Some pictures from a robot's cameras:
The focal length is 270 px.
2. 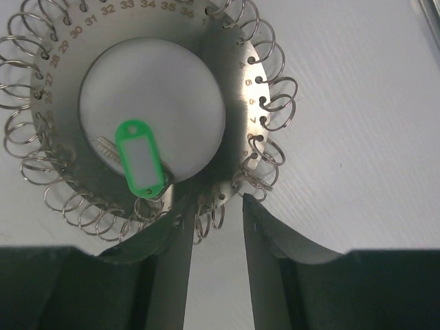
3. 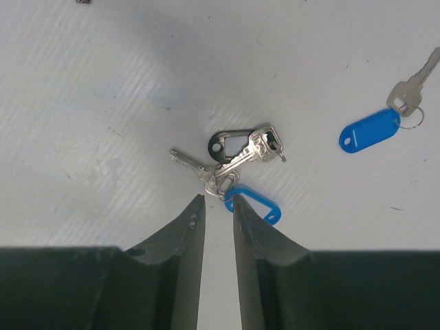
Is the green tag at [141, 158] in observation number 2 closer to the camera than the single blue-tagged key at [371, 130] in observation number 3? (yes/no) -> yes
